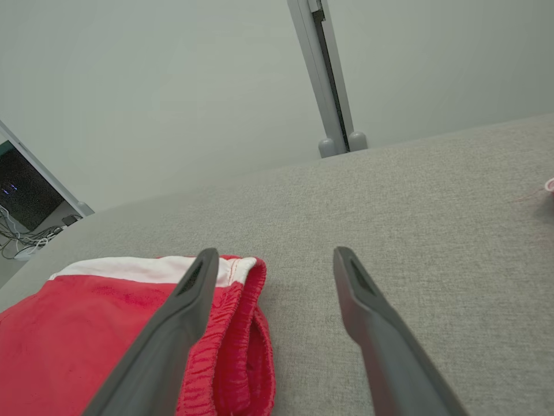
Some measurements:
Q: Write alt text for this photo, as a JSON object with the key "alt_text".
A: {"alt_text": "A gripper reaching over a grey surface beside a folded red and white fabric item, with a pale panel behind"}
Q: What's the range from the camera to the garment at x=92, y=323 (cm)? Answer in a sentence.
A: By my estimate, the garment at x=92, y=323 is 21.6 centimeters from the camera.
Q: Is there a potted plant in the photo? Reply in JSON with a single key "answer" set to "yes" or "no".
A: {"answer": "no"}
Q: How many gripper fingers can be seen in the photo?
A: Two fingers
